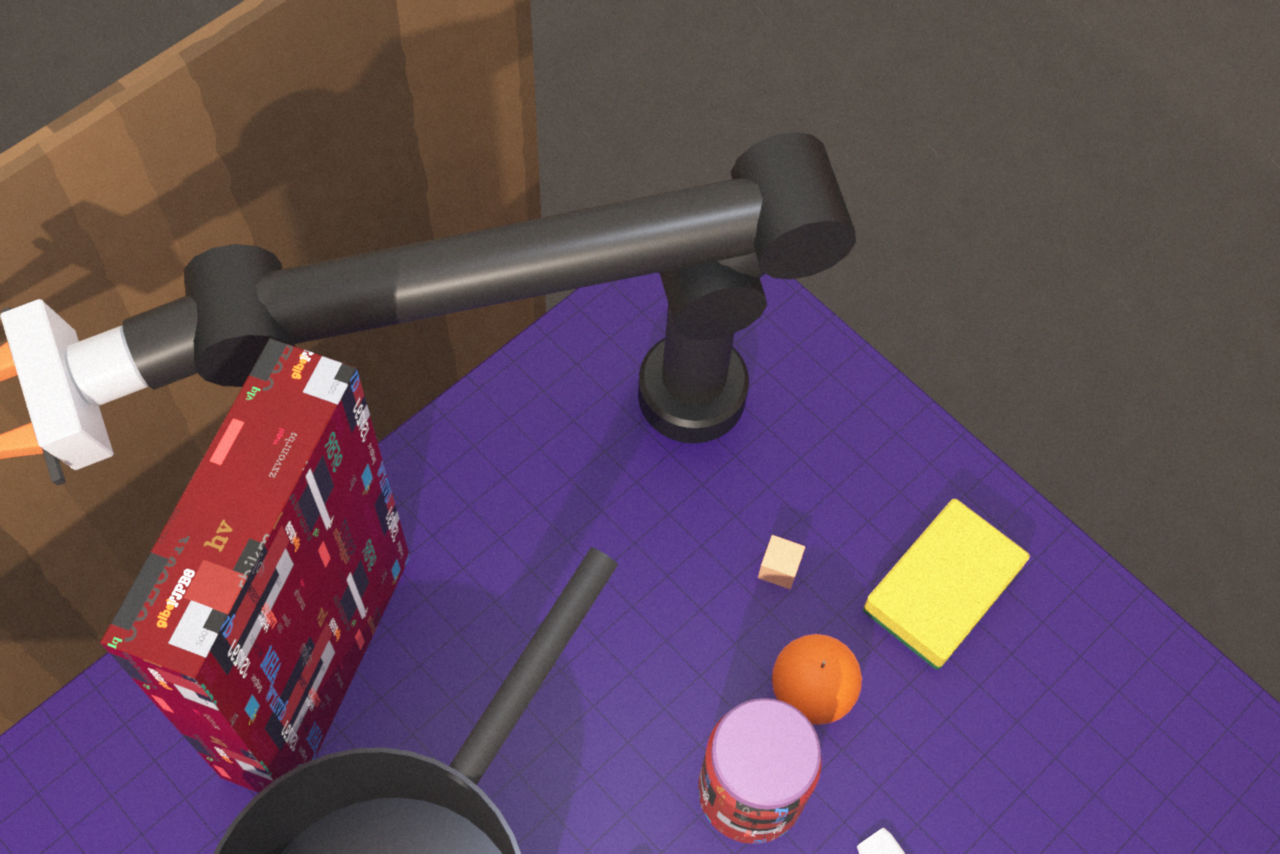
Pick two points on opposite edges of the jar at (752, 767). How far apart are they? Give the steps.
Real size ≈ 7.2 cm
Edge pixels: (707, 745), (809, 796)
Size in the image = sqrt((809 - 707)^2 + (796 - 745)^2) = 114 px
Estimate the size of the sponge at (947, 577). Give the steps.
Real size ≈ 11.3 cm
Edge pixels: (898, 639), (991, 525)
Size in the image = sqrt((991 - 898)^2 + (639 - 525)^2) = 147 px
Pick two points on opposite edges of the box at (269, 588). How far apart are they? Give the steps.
Real size ≈ 23.4 cm
Edge pixels: (186, 738), (368, 411)
Size in the image = sqrt((368 - 186)^2 + (738 - 411)^2) = 374 px
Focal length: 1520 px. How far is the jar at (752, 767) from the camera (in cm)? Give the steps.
Distance from the camera = focal length * real size / size in the image = 1520 * 7.2 / 114 = 96.0 cm
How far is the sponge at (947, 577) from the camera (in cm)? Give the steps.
Distance from the camera = focal length * real size / size in the image = 1520 * 11.3 / 147 = 116.8 cm
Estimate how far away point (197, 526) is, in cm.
83.2
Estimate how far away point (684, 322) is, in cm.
102.8
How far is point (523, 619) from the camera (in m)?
1.123
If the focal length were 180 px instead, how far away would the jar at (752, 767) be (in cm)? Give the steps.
Distance from the camera = focal length * real size / size in the image = 180 * 7.2 / 114 = 11.4 cm
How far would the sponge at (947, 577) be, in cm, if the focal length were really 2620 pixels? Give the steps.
Distance from the camera = focal length * real size / size in the image = 2620 * 11.3 / 147 = 201.4 cm
